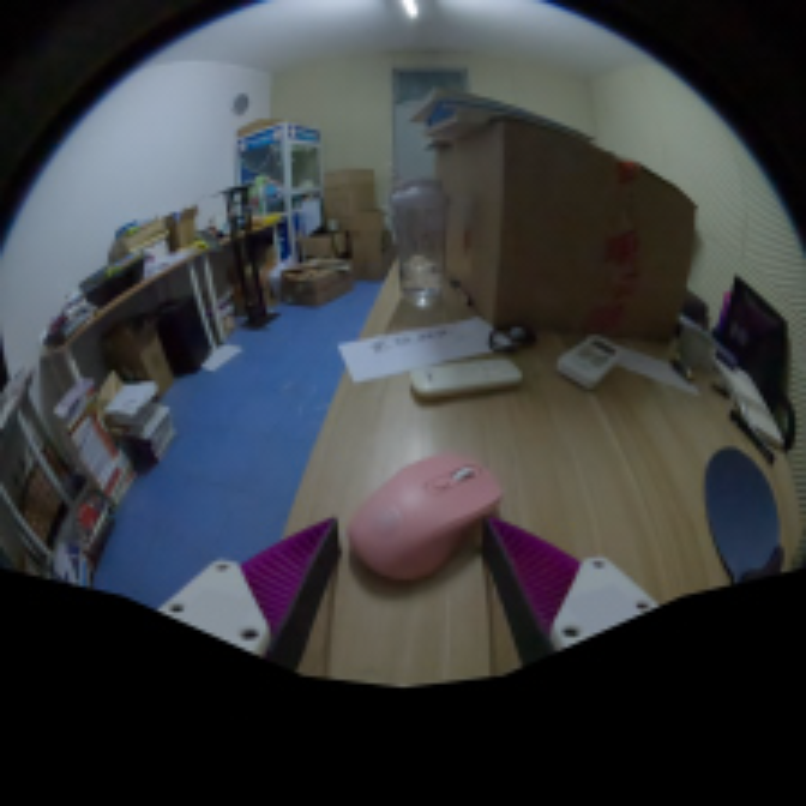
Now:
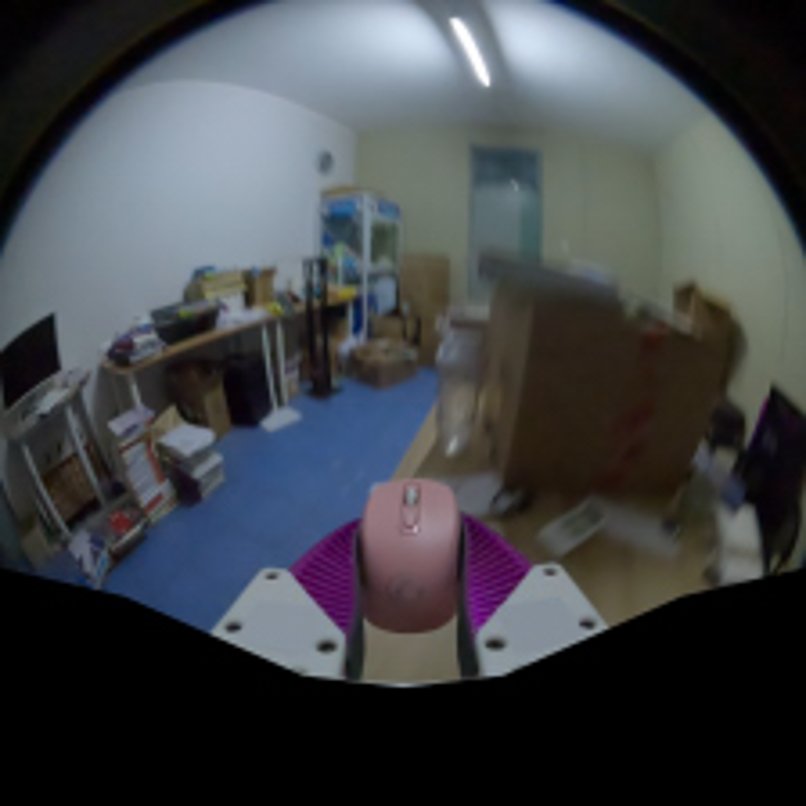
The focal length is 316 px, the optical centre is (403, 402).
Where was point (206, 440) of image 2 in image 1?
[149, 394]
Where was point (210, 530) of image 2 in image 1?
[172, 490]
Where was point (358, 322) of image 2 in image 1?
[285, 247]
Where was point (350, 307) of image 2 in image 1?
[276, 233]
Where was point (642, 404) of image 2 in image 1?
[628, 232]
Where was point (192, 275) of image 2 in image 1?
[115, 235]
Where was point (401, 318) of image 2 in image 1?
[329, 235]
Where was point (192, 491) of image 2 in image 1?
[146, 454]
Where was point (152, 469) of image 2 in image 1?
[104, 444]
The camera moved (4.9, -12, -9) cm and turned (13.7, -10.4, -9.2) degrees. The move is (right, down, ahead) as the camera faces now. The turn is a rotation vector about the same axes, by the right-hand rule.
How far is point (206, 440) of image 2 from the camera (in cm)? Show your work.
Match in image 1: (149, 394)
Lens distortion: too large to triangulate
Depth by eye: about 135.0 cm
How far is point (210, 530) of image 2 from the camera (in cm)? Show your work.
Match in image 1: (172, 490)
Lens distortion: too large to triangulate
Depth by eye: about 119.1 cm
